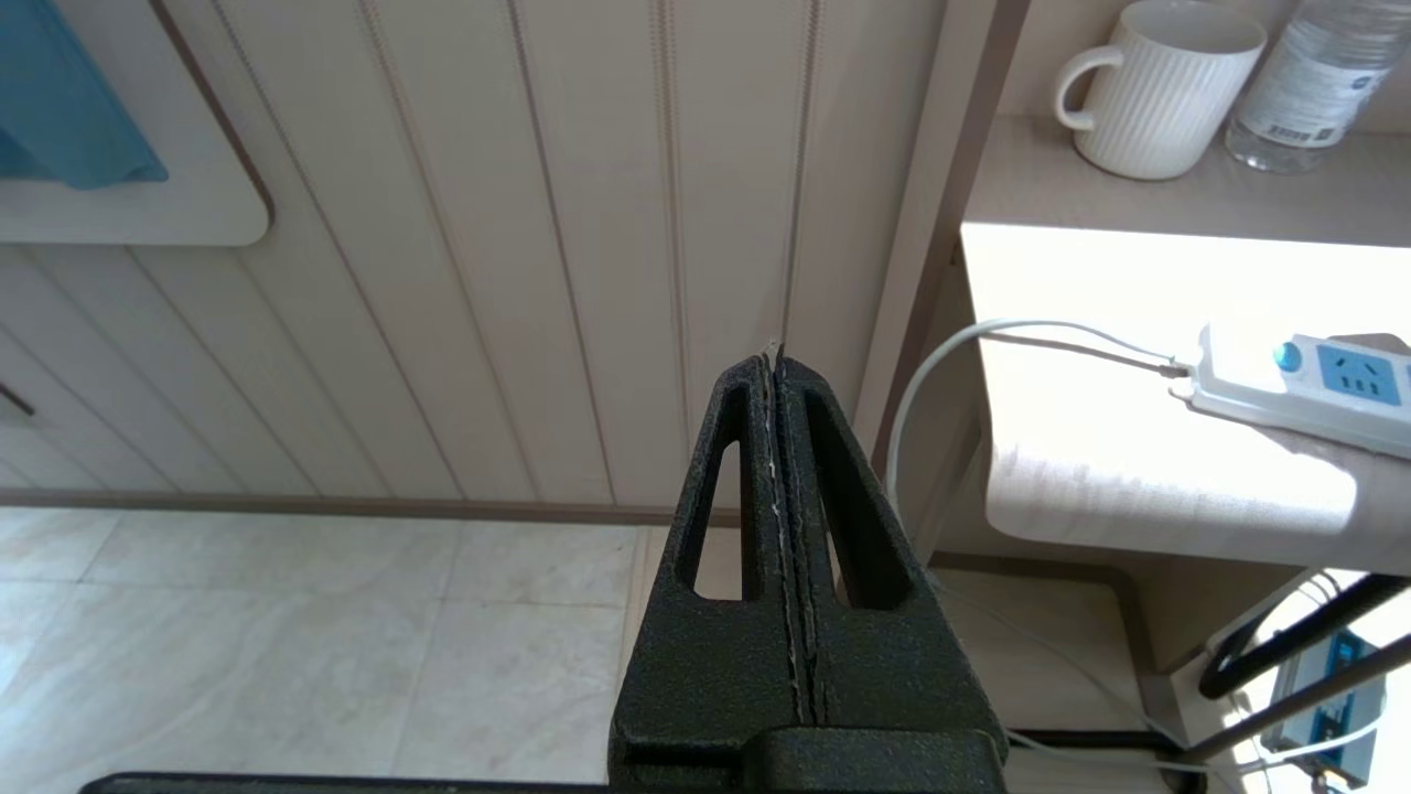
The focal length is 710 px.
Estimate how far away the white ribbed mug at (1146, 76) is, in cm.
46.4
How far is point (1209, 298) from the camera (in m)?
0.411
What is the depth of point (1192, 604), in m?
0.851
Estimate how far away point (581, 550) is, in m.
1.035
